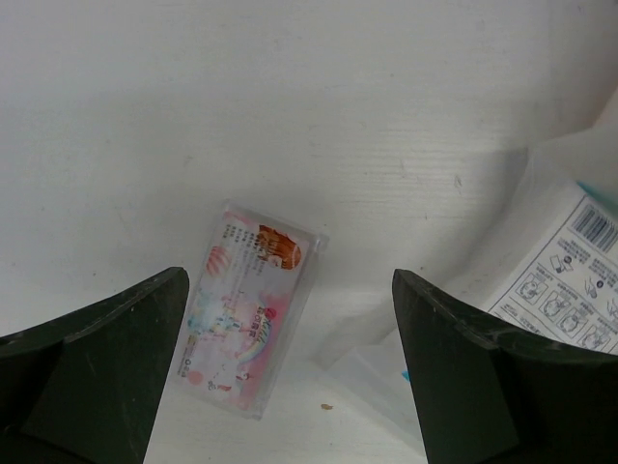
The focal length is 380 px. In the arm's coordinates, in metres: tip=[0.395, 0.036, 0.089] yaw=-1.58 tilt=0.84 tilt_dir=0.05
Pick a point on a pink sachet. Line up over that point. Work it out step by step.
Pink sachet: pixel (249, 309)
Going straight down, the gripper lands at: (299, 261)
Gap right in the picture ≈ -0.028 m
Gap up in the picture ≈ -0.028 m
Picture right, in the arm's axes = (cos(yaw), sin(yaw)) = (cos(-1.58), sin(-1.58)) = (-0.009, -1.000)
Picture up, in the arm's axes = (-sin(yaw), cos(yaw)) = (1.000, -0.009)
Move = gap right · picture right + gap up · picture up = -0.028 · (-0.009, -1.000) + (-0.028) · (1.000, -0.009) = (-0.028, 0.028) m
Target = tip + move = (0.395, 0.036) + (-0.028, 0.028) = (0.367, 0.064) m
Length of the move = √((-0.028)² + 0.028²) = 0.040 m
Lined up to begin with (within 0.02 m)? 0.040 ≥ 0.02, so no
